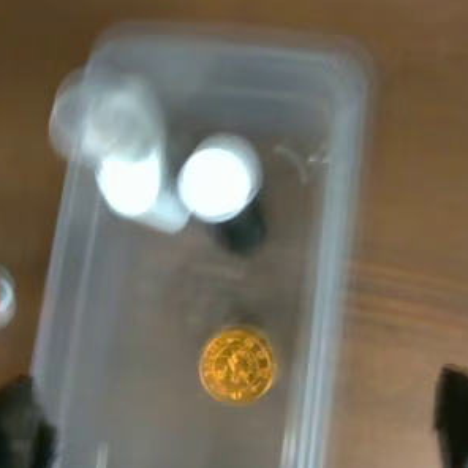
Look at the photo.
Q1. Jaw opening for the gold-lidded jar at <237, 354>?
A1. 4.0 centimeters

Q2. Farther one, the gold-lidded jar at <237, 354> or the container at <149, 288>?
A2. the container

